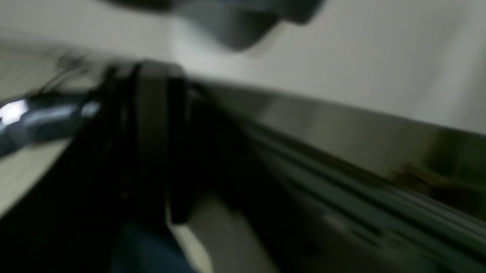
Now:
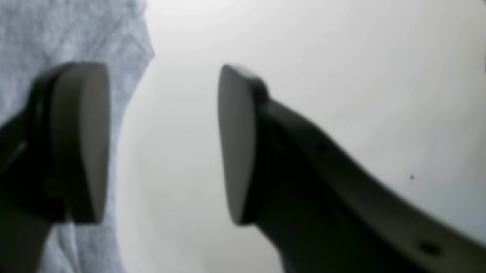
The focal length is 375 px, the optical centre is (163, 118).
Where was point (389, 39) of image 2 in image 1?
out of view
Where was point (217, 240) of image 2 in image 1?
out of view
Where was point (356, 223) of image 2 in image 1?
on the gripper
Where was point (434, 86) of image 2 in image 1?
out of view
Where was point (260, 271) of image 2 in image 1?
out of view
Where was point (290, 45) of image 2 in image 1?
out of view
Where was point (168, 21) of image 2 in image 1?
out of view
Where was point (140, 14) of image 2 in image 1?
out of view
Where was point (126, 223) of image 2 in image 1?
out of view
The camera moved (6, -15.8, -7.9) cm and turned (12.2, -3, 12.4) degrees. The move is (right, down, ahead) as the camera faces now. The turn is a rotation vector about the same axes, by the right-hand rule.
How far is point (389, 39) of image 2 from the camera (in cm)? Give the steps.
Match in image 1: out of view, so can't triangulate
Depth ≈ 31.5 cm
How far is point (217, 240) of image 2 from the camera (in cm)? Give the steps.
Match in image 1: out of view, so can't triangulate
Depth ≈ 24.5 cm
